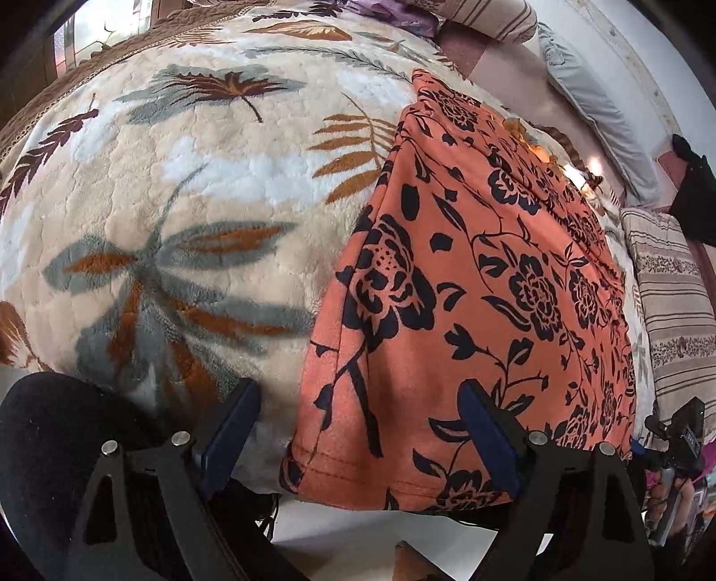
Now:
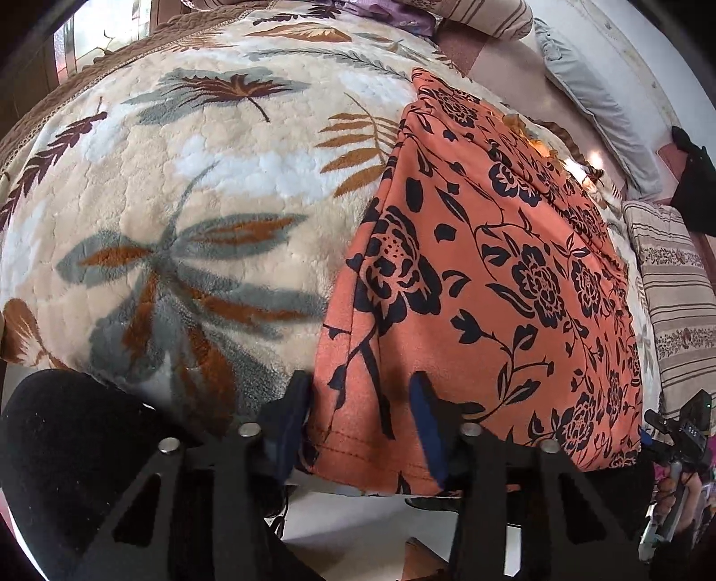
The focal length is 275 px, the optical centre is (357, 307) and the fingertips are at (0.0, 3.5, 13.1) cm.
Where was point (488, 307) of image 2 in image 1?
[483, 321]
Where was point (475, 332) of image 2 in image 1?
[469, 347]
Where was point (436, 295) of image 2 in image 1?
[429, 309]
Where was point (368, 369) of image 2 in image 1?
[356, 388]
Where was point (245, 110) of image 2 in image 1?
[237, 109]
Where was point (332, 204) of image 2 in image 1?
[323, 211]
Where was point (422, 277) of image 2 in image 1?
[415, 291]
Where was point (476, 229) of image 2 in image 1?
[474, 238]
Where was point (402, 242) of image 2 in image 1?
[395, 253]
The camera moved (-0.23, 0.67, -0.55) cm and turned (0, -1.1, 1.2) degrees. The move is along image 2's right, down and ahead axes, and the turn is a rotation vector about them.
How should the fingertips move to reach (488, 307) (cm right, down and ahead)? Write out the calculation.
Match in image 1: (483, 321)
Lens distortion: too large to triangulate
Estimated depth ≈ 15.4 cm
Right of the camera ≈ 8.0 cm
Down from the camera ≈ 0.0 cm
From the fingertips = (right, down, depth) - fingertips = (8.0, 0.0, 15.4) - (0.0, 3.5, 13.1) = (8.0, -3.5, 2.3) cm
Would the fingertips close on that exact spot? no
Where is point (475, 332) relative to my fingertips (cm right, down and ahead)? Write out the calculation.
Match in image 1: (469, 347)
Lens distortion: too large to triangulate
Estimated depth ≈ 14.5 cm
Right of the camera ≈ 6.7 cm
Down from the camera ≈ 1.4 cm
From the fingertips = (right, down, depth) - fingertips = (6.7, 1.4, 14.5) - (0.0, 3.5, 13.1) = (6.7, -2.1, 1.4) cm
Would the fingertips close on that exact spot? no
